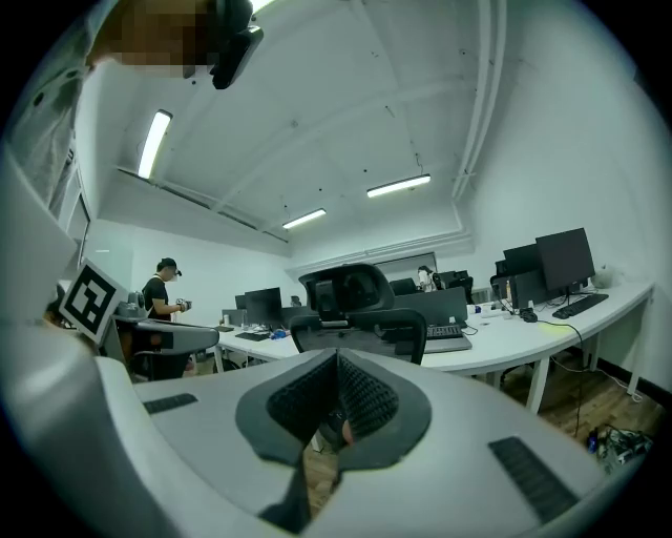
**Question:** Estimate how far from the lens the spot at pixel (422, 150) is. Answer in a sentence.
**Answer:** The estimated depth of the spot at pixel (422, 150) from the camera is 7.8 feet.

**Question:** I'd like to know the distance between the spot at pixel (405, 198) and the spot at pixel (422, 248). Answer in a sentence.
**Answer:** In the real scene, the spot at pixel (405, 198) and the spot at pixel (422, 248) are separated by 4.4 feet, point to point.

**Question:** Please report the distance between the lens and the spot at pixel (405, 198). Answer in a sentence.
**Answer:** The depth of the spot at pixel (405, 198) is 12.1 feet.

**Question:** Tell me how far into the scene the spot at pixel (444, 302) sits, measured from the camera. Answer in a sentence.
**Answer:** The image puts the spot at pixel (444, 302) at a depth of 3.2 feet.

**Question:** Camera-wise, the spot at pixel (422, 248) or the spot at pixel (413, 171), which is closer? Answer in a sentence.
**Answer:** Out of the spot at pixel (422, 248) and the spot at pixel (413, 171), closest to the camera is the spot at pixel (413, 171).

**Question:** Am I right that the spot at pixel (244, 227) is closer to the camera than the spot at pixel (385, 166), or not? (yes/no)
**Answer:** No

**Question:** Determine the distance from the spot at pixel (244, 227) to the spot at pixel (422, 150). Answer in a sentence.
**Answer:** The spot at pixel (422, 150) lies at a distance from the spot at pixel (244, 227) of about 15.3 feet.

